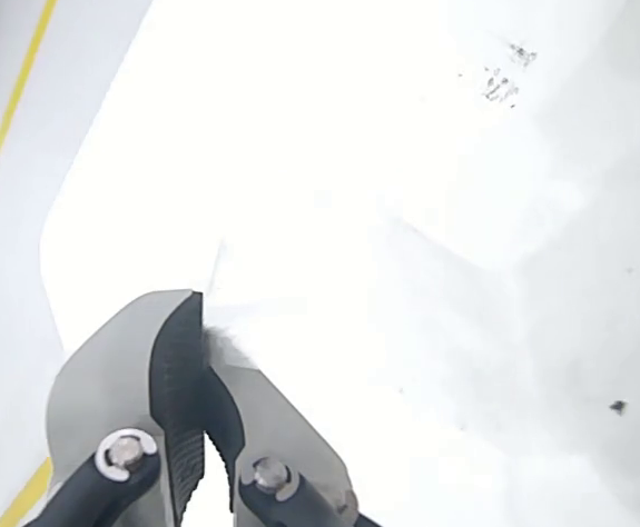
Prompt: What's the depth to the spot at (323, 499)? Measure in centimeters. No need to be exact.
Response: 8 cm

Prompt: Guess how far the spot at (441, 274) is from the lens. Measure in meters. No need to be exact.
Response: 0.26 m

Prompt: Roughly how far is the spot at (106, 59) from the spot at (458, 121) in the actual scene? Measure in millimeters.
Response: 1652 mm

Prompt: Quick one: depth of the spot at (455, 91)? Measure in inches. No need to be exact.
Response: 11 in

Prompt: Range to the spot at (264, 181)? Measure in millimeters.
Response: 338 mm

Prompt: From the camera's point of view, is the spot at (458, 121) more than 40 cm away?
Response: no

